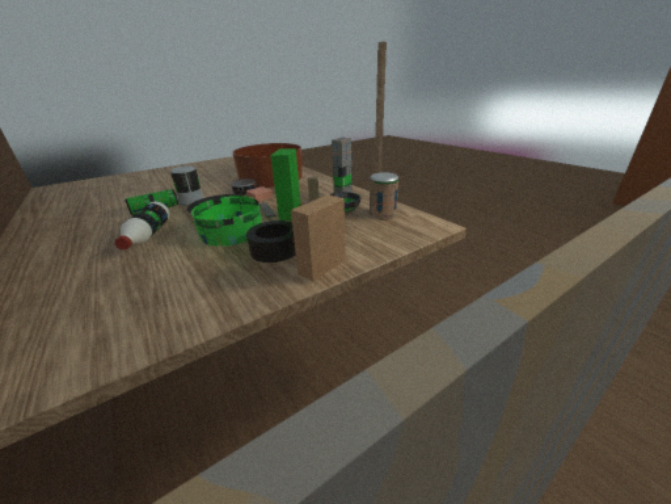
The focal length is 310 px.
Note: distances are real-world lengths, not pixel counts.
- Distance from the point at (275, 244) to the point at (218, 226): 16 cm
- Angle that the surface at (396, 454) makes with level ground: 90°
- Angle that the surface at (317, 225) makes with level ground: 90°
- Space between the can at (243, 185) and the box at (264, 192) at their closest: 3 cm
